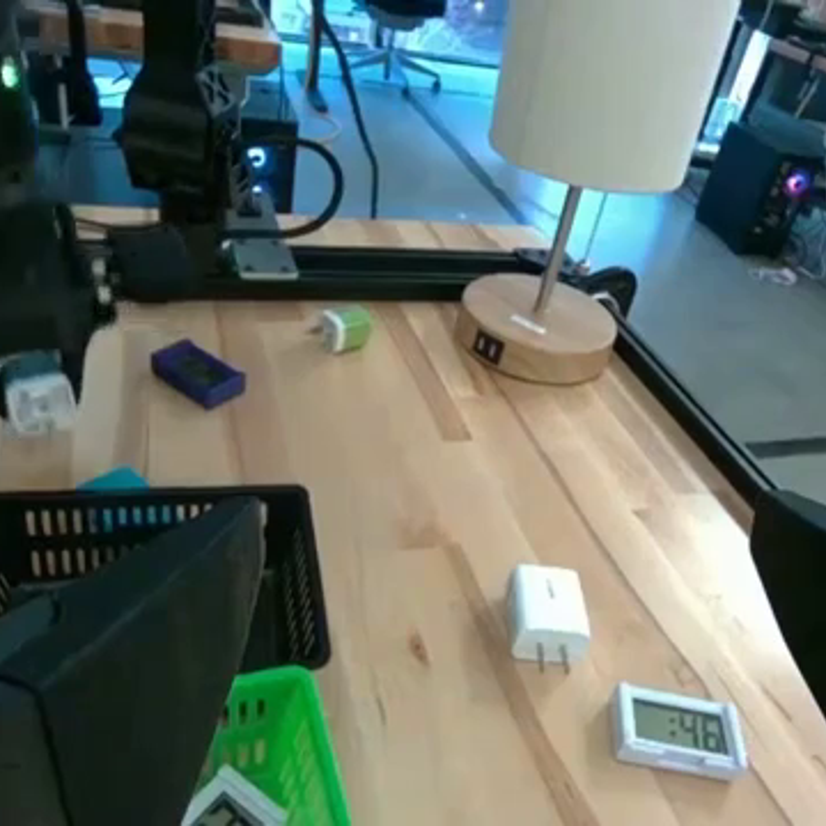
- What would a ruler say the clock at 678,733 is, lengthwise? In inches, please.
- 2.5 inches
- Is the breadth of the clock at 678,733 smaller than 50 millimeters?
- yes
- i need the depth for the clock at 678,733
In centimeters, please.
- 36.3 centimeters
